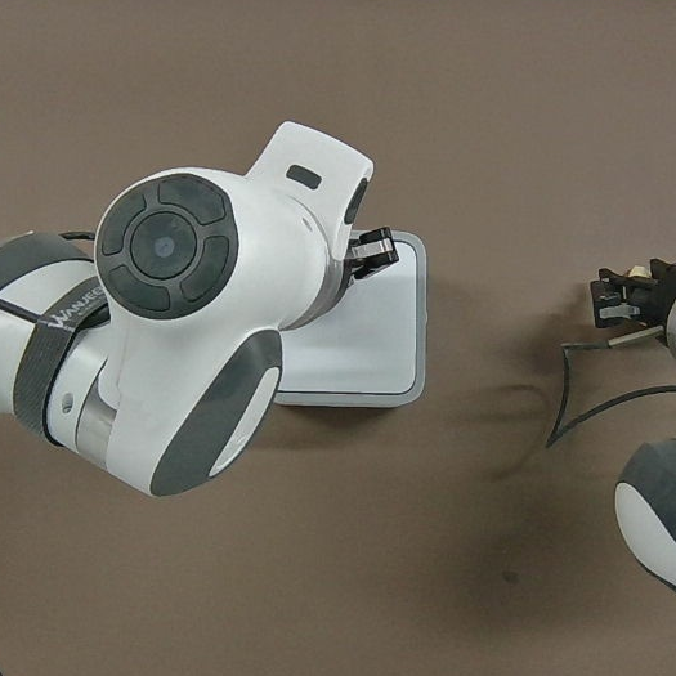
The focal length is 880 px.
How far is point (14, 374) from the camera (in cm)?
46.7
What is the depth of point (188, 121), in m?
0.91
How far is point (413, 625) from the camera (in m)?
0.84
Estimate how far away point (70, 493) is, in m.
0.85
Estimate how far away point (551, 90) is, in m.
0.92
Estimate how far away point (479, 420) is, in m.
0.87
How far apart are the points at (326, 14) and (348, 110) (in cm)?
10.6
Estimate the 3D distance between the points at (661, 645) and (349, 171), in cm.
58.0
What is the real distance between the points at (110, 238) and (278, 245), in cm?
8.2
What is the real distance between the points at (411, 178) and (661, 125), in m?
0.27
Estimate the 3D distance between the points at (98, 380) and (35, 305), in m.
0.06
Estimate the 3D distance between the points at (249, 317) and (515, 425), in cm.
47.9
